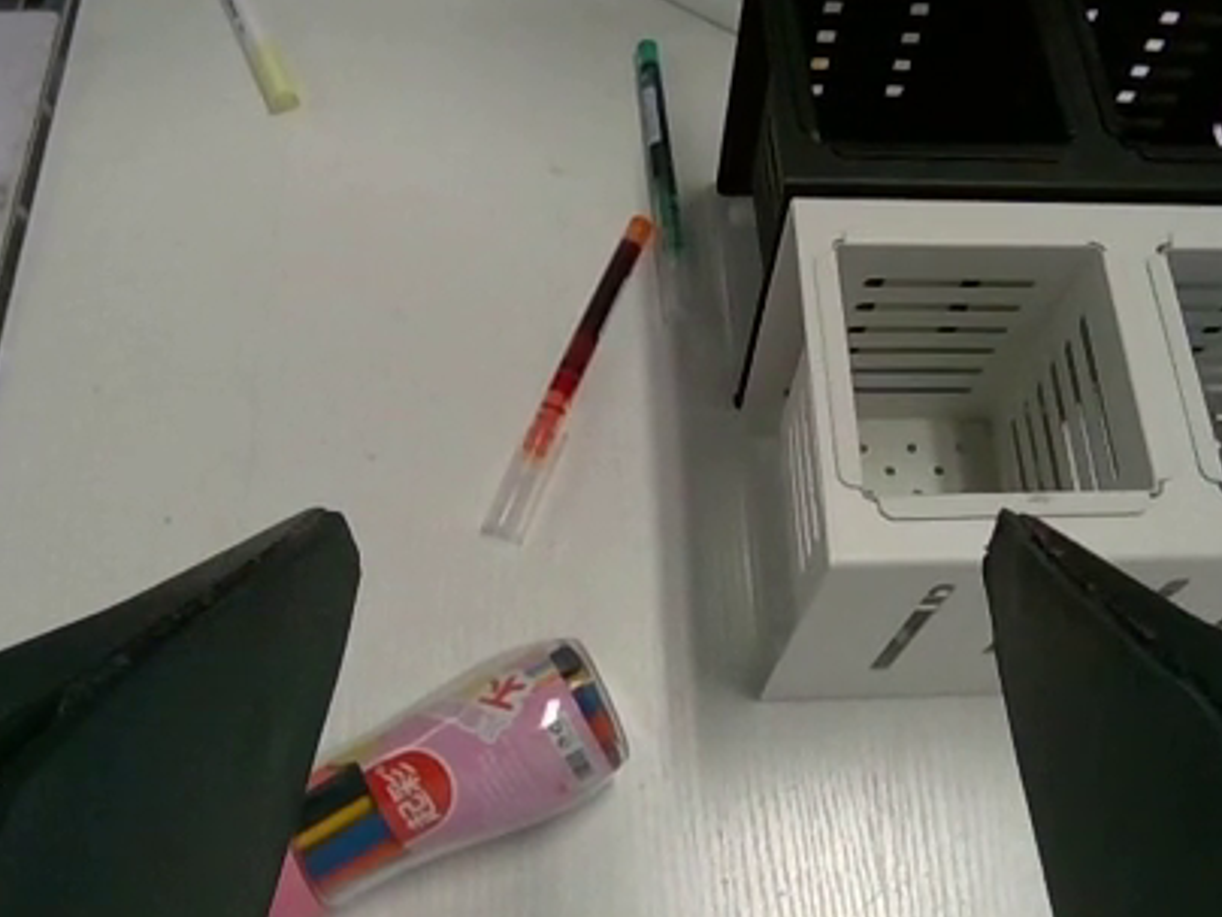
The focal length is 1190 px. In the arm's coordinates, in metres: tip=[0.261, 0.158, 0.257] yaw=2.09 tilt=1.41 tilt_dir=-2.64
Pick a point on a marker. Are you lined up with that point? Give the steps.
Marker: pixel (276, 80)
Where the gripper would land if it went straight down: (604, 866)
Offset right in the image ~ -0.152 m
Offset up in the image ~ 0.300 m
Image right, in the arm's axes = (cos(yaw), sin(yaw)) = (cos(2.09), sin(2.09)) = (-0.496, 0.868)
Image up, in the arm's axes = (-sin(yaw), cos(yaw)) = (-0.868, -0.496)
Move = offset right * image right + offset up * image up = -0.152 * (-0.496, 0.868) + 0.300 * (-0.868, -0.496) = (-0.185, -0.281) m
Goal = tip + move = (0.261, 0.158) + (-0.185, -0.281) = (0.076, -0.123) m
Distance to move = sqrt((-0.185)**2 + (-0.281)**2) = 0.336 m
Lined up (within 0.02 m)? 0.336 >= 0.02, so no
